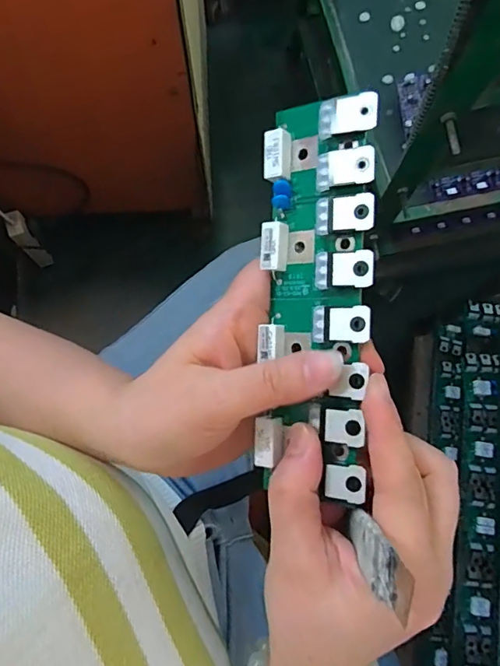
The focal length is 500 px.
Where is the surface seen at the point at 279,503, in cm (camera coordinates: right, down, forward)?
(1.2, 7.1, 20.6)

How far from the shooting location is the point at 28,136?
79.3cm

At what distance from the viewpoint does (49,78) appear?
2.209 ft

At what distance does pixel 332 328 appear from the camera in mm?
217

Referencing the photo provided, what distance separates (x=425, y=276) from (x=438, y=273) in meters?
0.026

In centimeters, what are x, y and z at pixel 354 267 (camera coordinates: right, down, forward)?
(4.5, -2.8, 21.4)

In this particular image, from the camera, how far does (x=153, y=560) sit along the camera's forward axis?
0.252 meters

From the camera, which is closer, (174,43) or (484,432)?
(174,43)

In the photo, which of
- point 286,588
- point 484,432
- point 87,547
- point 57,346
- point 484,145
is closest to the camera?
point 286,588

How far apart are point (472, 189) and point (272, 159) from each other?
0.638 meters

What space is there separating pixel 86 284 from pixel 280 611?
1.039m

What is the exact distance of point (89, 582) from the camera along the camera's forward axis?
0.722ft

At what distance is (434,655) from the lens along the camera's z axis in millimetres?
767

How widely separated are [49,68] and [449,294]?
31.78 inches

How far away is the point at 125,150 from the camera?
0.841 metres

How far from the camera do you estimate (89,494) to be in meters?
0.244

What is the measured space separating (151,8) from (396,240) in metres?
0.541

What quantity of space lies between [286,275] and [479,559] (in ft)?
2.106

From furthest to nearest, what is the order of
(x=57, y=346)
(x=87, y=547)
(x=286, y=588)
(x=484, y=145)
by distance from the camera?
(x=484, y=145) > (x=57, y=346) > (x=87, y=547) > (x=286, y=588)

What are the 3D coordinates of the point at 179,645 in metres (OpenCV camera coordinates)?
(-0.034, 0.151, 0.240)

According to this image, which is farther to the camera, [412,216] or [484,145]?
[412,216]

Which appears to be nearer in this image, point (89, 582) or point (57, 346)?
point (89, 582)

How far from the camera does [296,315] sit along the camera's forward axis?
0.235 metres
